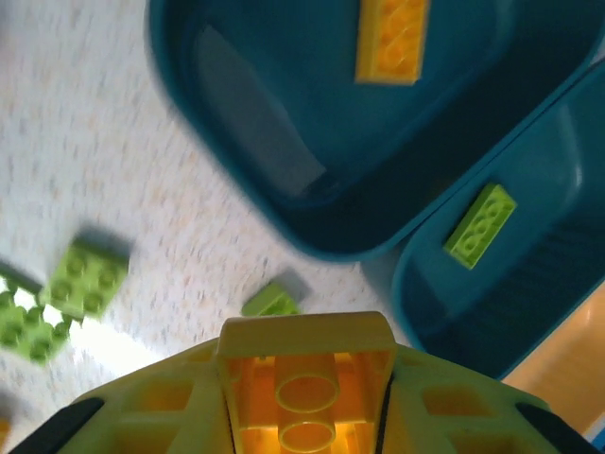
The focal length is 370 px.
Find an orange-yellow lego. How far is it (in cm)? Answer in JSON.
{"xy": [391, 24], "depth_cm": 20.7}
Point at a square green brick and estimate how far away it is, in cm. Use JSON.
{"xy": [87, 279], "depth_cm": 19.1}
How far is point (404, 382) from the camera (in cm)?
6.9
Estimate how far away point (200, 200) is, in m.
0.220
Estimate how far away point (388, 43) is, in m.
0.210
